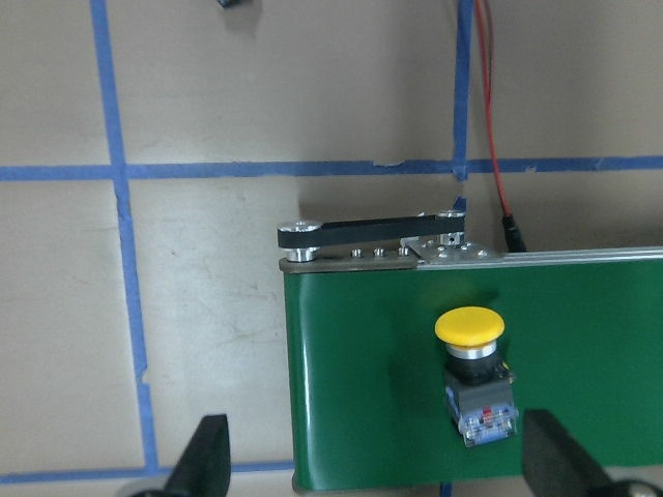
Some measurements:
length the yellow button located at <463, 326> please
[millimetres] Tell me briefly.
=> A ruler laid along the yellow button located at <463, 326> would read about 39 millimetres.
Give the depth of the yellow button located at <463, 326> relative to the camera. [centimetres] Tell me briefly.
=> Looking through the camera, the yellow button located at <463, 326> is about 28.2 centimetres away.
